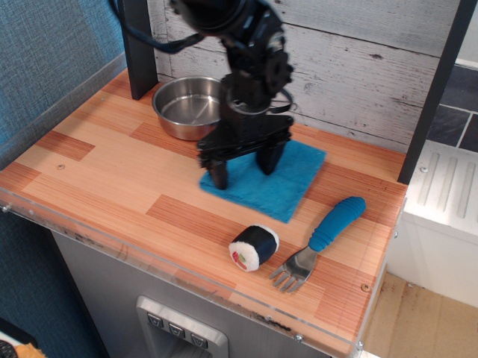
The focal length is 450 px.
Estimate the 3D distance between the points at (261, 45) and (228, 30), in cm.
3.8
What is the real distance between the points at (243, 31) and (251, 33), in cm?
0.6
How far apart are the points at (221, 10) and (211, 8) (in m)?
0.006
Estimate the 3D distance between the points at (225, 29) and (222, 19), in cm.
2.4
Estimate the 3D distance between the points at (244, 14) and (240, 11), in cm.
3.2
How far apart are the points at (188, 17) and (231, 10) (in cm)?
2.5
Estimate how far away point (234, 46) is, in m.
0.313
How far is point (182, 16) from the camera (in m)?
0.274
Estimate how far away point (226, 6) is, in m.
0.257
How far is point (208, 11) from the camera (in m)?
0.261
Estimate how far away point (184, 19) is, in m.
0.274
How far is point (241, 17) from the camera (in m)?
0.293
